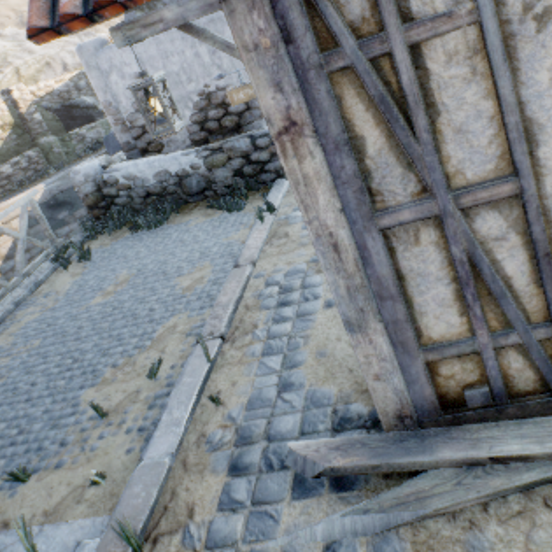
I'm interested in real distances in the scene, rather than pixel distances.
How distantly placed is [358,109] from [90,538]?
3272mm

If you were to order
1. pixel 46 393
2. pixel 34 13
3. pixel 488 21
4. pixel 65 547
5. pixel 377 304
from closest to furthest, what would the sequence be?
pixel 488 21 → pixel 34 13 → pixel 377 304 → pixel 65 547 → pixel 46 393

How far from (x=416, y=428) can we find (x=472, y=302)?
0.98 meters

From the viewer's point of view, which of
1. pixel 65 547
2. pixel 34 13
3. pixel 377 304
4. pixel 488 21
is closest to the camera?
pixel 488 21

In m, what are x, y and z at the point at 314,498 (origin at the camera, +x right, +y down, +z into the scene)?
(0.24, 1.29, 3.58)

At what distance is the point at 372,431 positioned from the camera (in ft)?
12.6

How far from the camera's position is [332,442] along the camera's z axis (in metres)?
3.76

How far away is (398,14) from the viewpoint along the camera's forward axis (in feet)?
7.94

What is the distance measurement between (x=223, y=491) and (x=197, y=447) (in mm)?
542

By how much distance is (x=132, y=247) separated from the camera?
9.10 m

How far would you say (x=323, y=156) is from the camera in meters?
2.82

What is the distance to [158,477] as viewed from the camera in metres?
4.17

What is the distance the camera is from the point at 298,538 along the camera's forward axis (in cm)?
338

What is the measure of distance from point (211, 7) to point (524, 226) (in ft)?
10.4

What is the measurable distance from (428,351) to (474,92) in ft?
4.96

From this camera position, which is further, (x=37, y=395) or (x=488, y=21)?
(x=37, y=395)

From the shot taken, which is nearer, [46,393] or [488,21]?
[488,21]

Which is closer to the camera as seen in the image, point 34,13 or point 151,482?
point 34,13

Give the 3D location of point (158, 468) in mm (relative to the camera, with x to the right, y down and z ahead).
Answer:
(-821, 1323, 4251)

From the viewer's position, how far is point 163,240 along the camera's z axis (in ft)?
28.9

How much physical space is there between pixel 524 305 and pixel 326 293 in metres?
2.64

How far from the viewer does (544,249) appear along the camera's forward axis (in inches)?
113

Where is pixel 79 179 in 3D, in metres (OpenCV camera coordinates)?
(-3.69, -1.86, 10.56)
